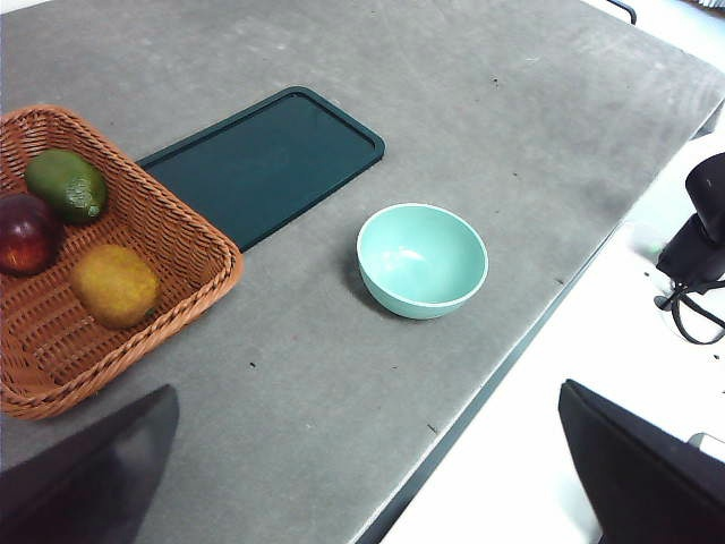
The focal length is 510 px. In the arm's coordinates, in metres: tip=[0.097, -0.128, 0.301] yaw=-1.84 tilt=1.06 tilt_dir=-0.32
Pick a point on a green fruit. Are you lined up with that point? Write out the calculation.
Green fruit: pixel (59, 176)
Where the gripper would land if lowered vertically: below the image
Gap right in the image ≈ -0.254 m
Gap up in the image ≈ 0.296 m
Image right, in the arm's axes = (cos(yaw), sin(yaw)) = (cos(-1.84), sin(-1.84)) = (-0.266, -0.964)
Image up, in the arm's axes = (-sin(yaw), cos(yaw)) = (0.964, -0.266)
Move = gap right × image right + gap up × image up = -0.254 × (-0.266, -0.964) + 0.296 × (0.964, -0.266) = (0.353, 0.166) m
Goal = tip + move = (0.097, -0.128) + (0.353, 0.166) = (0.450, 0.038) m
Length of the move = √(0.353² + 0.166²) = 0.390 m
Lined up (within 0.02 m)? 0.390 ≥ 0.02, so no
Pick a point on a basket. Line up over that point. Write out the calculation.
Basket: pixel (59, 356)
Where the gripper would land if lowered vertically: below the image
Gap right in the image ≈ -0.224 m
Gap up in the image ≈ 0.155 m
Image right, in the arm's axes = (cos(yaw), sin(yaw)) = (cos(-1.84), sin(-1.84)) = (-0.266, -0.964)
Image up, in the arm's axes = (-sin(yaw), cos(yaw)) = (0.964, -0.266)
Move = gap right × image right + gap up × image up = -0.224 × (-0.266, -0.964) + 0.155 × (0.964, -0.266) = (0.209, 0.175) m
Goal = tip + move = (0.097, -0.128) + (0.209, 0.175) = (0.306, 0.047) m
Length of the move = √(0.209² + 0.175²) = 0.273 m
Already lined up (within 0.02 m)? 0.273 ≥ 0.02, so no
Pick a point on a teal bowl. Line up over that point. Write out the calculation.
Teal bowl: pixel (421, 257)
Where the gripper would land if lowered vertically: below the image
Gap right in the image ≈ 0.073 m
Gap up in the image ≈ 0.281 m
Image right, in the arm's axes = (cos(yaw), sin(yaw)) = (cos(-1.84), sin(-1.84)) = (-0.266, -0.964)
Image up, in the arm's axes = (-sin(yaw), cos(yaw)) = (0.964, -0.266)
Move = gap right × image right + gap up × image up = 0.073 × (-0.266, -0.964) + 0.281 × (0.964, -0.266) = (0.251, -0.145) m
Goal = tip + move = (0.097, -0.128) + (0.251, -0.145) = (0.348, -0.273) m
Length of the move = √(0.251² + (-0.145)²) = 0.290 m
Already lined up (within 0.02 m)? 0.290 ≥ 0.02, so no
